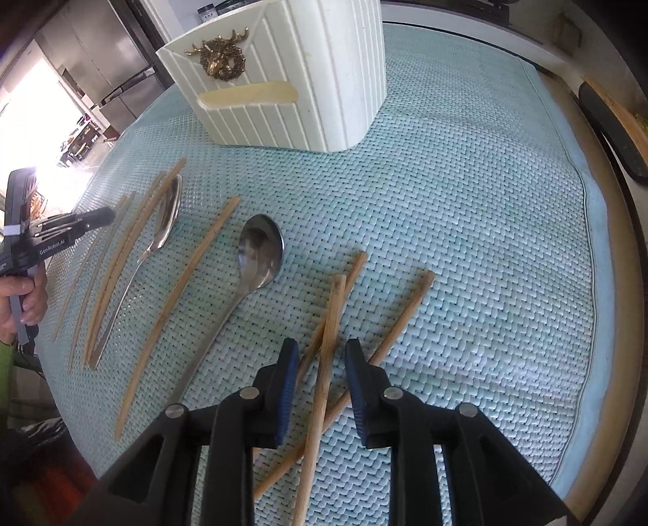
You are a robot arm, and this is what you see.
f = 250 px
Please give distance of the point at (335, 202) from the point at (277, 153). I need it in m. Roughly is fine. 0.08 meters
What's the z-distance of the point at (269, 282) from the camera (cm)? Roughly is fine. 14 centimeters
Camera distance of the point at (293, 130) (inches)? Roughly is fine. 6 inches
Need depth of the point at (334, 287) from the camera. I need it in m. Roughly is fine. 0.13 meters
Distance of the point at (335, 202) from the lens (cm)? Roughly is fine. 16 centimeters
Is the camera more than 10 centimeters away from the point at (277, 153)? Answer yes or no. Yes
